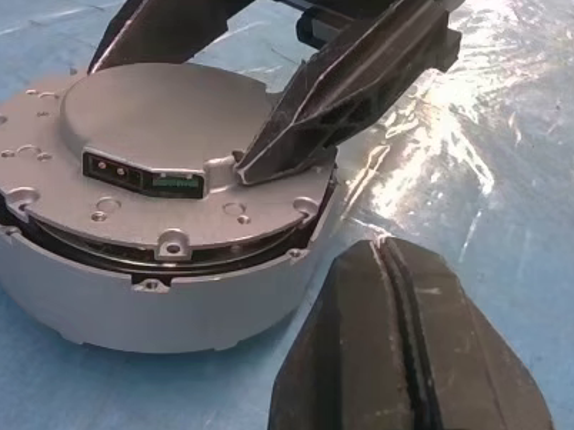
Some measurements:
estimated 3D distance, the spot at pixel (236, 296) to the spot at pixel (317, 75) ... 5.4 centimetres
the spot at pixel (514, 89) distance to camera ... 33.5 centimetres
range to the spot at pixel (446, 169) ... 24.6 centimetres
